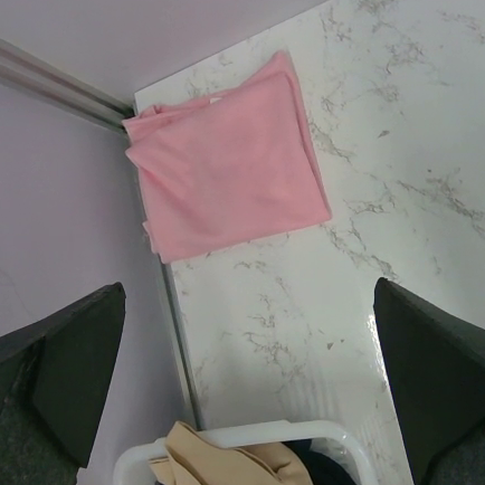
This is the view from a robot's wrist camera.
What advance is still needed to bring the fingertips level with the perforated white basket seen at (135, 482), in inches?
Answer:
around 0.4 inches
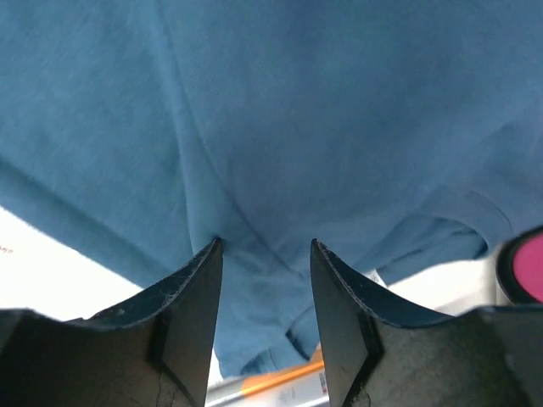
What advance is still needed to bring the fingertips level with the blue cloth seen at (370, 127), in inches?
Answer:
around 1.4 inches
